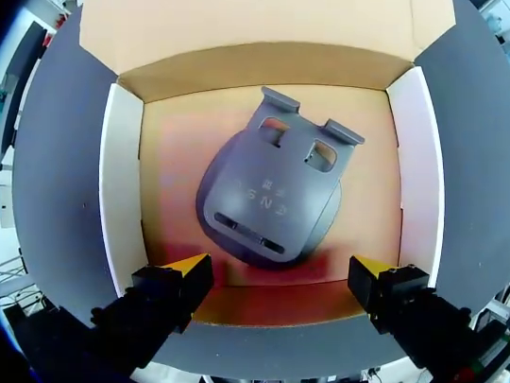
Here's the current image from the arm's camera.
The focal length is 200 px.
Prompt: Estimate depth: the grey metal phone stand. Round it.
Response: 10 cm

Prompt: Is the breadth of the grey metal phone stand smaller than 20 cm? Reply YES or NO.
Response: YES

